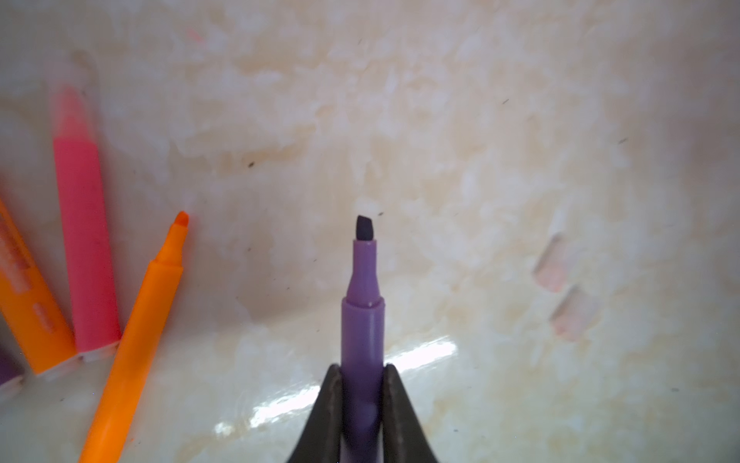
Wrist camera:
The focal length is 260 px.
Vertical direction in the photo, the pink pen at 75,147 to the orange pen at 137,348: down.
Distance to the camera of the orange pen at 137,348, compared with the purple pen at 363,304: farther.
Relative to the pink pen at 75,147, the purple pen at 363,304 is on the right in the image.
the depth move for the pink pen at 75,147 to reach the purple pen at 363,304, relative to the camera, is closer
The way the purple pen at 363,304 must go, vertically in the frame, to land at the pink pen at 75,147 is up.
